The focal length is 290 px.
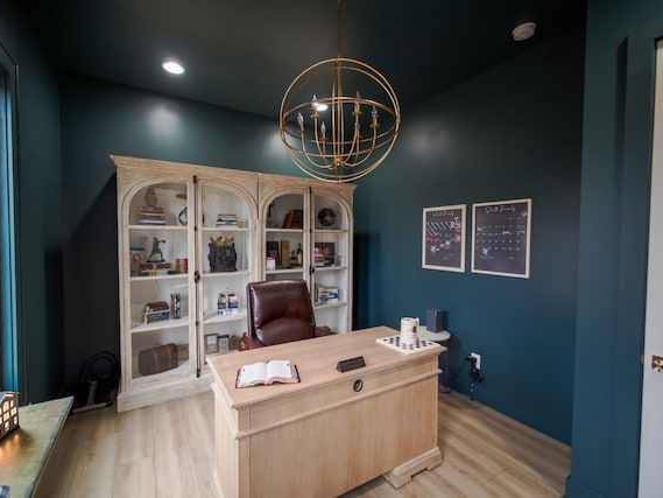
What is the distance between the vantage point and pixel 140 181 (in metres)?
2.40

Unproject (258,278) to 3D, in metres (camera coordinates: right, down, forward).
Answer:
(-0.77, 0.30, 2.99)

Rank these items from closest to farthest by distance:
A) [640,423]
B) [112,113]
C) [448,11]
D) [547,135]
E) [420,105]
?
[640,423] < [448,11] < [547,135] < [112,113] < [420,105]

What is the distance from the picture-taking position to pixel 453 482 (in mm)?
1746

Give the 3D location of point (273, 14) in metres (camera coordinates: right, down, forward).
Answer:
(-0.38, -1.51, 1.86)

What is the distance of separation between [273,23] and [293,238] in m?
2.03

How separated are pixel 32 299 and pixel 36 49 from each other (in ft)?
5.68

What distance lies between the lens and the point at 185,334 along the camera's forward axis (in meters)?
2.78

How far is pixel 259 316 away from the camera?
2.30 metres

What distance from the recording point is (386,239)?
358 centimetres

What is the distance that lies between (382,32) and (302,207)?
1780mm

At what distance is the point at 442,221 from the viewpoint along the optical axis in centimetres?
289

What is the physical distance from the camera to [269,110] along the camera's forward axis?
3.26 meters

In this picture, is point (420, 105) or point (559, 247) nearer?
point (559, 247)

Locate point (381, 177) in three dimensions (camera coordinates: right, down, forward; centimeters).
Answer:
(61, -88, 362)

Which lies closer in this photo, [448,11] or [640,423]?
[640,423]

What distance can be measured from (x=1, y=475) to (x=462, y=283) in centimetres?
297

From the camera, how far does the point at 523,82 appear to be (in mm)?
2318

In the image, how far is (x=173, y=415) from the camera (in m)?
2.31

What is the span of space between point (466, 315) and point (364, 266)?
1.52 metres

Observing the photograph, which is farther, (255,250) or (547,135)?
(255,250)

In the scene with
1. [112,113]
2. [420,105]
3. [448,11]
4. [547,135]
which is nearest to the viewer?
[448,11]

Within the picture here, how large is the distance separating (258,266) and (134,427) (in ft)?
5.31
